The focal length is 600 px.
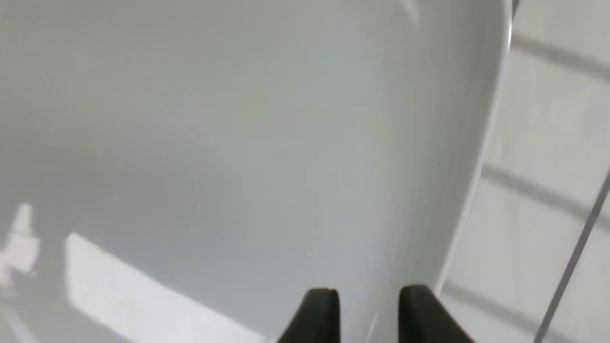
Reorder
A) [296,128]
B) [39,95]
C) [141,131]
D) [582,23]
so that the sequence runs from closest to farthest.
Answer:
1. [582,23]
2. [296,128]
3. [141,131]
4. [39,95]

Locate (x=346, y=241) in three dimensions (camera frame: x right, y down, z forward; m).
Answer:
(0.016, 0.027, 0.233)

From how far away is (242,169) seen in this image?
24.8cm

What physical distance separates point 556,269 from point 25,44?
249mm

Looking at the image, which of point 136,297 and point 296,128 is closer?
point 296,128

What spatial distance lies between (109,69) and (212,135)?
5.8cm

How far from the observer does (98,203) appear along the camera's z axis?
0.908ft

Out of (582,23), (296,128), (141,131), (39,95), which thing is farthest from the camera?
(39,95)

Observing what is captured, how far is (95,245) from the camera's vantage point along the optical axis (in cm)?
27.9

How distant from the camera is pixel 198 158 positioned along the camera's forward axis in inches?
10.08

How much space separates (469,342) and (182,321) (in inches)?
7.63

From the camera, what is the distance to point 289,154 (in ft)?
0.787

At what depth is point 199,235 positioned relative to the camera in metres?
0.258

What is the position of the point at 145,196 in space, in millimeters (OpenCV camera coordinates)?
(-69, 11, 267)

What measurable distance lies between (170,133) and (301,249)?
0.075 meters

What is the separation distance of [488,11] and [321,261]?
112 mm

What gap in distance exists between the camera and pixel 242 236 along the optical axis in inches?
9.85

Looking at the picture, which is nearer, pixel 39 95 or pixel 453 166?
pixel 453 166

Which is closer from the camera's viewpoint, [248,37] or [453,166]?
[453,166]

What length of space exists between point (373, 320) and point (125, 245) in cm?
11.6

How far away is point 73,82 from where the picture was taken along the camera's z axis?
279 mm

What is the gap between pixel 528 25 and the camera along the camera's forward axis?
0.210 meters

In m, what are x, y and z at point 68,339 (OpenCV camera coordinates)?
(-0.109, 0.078, 0.288)
